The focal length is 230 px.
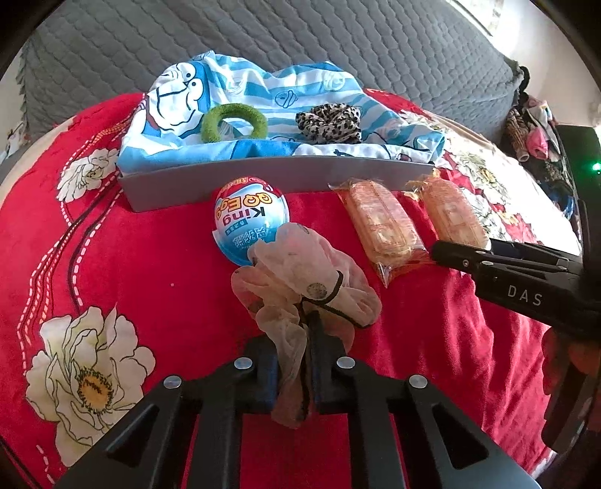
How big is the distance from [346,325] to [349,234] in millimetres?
79

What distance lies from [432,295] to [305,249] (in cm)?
10.4

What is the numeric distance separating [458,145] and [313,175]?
1.188 ft

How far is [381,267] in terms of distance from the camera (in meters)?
0.140

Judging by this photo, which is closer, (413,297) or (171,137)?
(413,297)

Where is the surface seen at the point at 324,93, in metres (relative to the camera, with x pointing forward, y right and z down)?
(0.289, 0.041, -0.251)

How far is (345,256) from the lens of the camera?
13.2 cm

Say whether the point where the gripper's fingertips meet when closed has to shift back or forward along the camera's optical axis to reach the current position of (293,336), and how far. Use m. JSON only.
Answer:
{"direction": "back", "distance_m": 0.037}

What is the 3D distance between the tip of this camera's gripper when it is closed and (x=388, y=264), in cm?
6.7

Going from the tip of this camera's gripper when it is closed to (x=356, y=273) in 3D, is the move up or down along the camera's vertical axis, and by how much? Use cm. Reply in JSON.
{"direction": "up", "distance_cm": 2.6}

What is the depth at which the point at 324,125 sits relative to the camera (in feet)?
0.660

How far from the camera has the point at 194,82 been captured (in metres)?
0.225

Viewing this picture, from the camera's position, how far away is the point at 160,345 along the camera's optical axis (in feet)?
0.367

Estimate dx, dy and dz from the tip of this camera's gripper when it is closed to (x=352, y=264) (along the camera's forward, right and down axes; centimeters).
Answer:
(0.2, 3.3, -3.1)

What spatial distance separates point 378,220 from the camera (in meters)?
0.156

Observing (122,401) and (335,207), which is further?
(335,207)

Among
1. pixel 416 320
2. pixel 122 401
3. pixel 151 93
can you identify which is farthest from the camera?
pixel 151 93

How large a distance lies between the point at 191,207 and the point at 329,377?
6.38 inches

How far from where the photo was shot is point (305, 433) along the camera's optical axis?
0.093m

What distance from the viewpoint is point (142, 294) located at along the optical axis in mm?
126

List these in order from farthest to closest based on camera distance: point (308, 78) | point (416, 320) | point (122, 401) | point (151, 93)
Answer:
point (308, 78) → point (151, 93) → point (416, 320) → point (122, 401)

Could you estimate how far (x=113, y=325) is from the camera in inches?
4.39

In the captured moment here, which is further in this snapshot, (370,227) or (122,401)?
(370,227)

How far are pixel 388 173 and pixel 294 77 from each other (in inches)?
8.59

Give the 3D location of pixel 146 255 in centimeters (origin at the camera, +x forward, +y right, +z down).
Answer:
(14.3, -10.9, -0.2)

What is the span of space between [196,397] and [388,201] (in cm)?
17.6

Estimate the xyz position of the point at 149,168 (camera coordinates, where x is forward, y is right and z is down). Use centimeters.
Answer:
(13.6, -10.8, -6.5)
